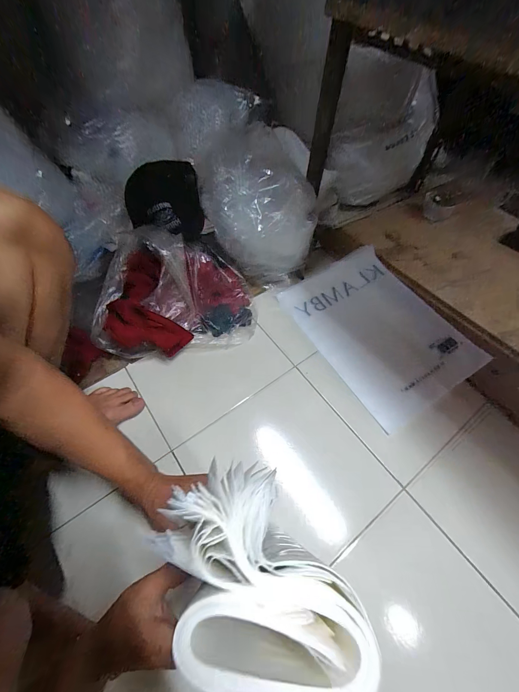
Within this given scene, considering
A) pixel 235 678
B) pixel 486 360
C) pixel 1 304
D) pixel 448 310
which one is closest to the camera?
pixel 235 678

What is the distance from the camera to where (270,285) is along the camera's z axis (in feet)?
2.431

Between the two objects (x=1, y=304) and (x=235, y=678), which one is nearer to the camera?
(x=235, y=678)

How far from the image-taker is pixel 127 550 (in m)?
0.450

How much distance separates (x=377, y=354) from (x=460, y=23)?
2.192 feet

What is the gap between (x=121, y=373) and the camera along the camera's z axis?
619 millimetres

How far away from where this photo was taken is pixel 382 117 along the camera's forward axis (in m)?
0.765

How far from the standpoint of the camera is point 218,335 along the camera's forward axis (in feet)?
2.119

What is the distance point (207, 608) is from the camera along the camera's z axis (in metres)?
0.190

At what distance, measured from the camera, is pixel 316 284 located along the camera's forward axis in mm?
733

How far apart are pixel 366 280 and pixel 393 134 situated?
0.476m

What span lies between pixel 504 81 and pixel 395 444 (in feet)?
3.054

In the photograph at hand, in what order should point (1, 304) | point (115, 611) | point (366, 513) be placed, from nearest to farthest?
1. point (115, 611)
2. point (1, 304)
3. point (366, 513)

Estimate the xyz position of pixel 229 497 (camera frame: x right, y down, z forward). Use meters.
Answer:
(-0.025, 0.126, 0.234)

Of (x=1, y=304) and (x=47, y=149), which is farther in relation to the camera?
(x=47, y=149)

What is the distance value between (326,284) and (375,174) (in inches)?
20.48

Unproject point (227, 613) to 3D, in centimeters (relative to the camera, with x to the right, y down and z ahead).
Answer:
(-2.2, 18.0, 18.9)

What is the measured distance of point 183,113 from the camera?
759 mm

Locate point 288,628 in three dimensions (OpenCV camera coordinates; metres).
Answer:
(0.019, 0.187, 0.187)

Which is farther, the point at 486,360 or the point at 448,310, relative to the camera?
the point at 448,310

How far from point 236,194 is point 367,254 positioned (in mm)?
390

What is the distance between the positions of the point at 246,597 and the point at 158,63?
99.2 centimetres

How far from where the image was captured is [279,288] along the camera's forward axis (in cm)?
73.5
